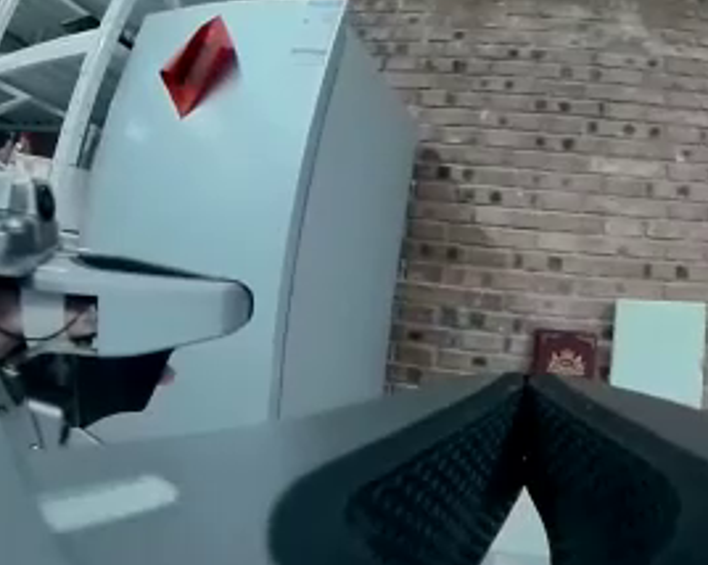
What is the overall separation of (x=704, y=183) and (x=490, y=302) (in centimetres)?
71.6

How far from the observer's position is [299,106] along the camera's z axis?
0.60 m

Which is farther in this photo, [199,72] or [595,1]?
[595,1]

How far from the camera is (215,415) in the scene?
0.68 m

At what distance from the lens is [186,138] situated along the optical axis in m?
0.69

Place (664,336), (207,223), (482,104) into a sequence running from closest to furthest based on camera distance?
(207,223), (664,336), (482,104)

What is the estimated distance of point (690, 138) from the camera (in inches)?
31.24

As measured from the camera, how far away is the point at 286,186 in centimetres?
60.8

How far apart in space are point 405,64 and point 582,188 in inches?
27.62

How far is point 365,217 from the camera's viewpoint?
865 mm

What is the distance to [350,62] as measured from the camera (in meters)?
0.65

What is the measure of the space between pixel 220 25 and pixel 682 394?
1.32m

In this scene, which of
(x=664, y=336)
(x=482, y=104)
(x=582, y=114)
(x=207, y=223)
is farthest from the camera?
(x=482, y=104)

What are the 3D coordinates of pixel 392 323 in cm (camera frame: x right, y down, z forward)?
(10.6, 11.8, 119.5)

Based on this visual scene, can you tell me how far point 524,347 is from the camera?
1.03 m

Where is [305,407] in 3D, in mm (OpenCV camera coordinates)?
(-90, 217, 749)

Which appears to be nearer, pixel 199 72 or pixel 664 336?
pixel 199 72

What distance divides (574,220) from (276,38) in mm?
850

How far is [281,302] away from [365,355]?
401mm

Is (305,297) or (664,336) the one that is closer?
(305,297)

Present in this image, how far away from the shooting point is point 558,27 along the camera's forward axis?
3.125 ft

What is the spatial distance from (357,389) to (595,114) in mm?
975

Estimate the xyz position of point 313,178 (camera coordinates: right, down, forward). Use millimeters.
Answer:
(-69, -159, 642)
